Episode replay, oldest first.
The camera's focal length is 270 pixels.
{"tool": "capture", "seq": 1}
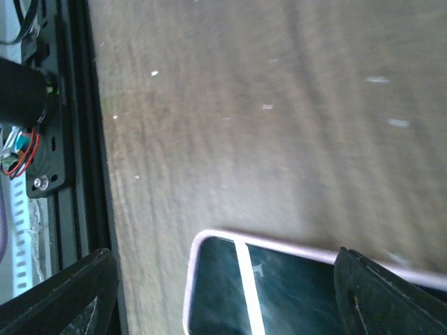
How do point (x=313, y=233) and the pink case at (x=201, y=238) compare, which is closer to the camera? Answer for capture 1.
point (x=313, y=233)
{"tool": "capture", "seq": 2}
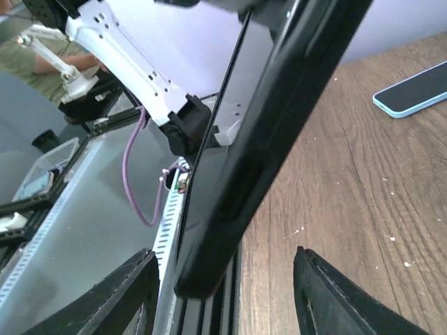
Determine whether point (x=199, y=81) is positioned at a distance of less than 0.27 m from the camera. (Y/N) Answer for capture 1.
Y
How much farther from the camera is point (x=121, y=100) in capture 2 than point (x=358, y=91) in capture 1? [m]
0.930
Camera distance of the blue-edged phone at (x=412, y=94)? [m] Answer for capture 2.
0.457
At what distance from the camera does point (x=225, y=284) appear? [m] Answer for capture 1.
0.170
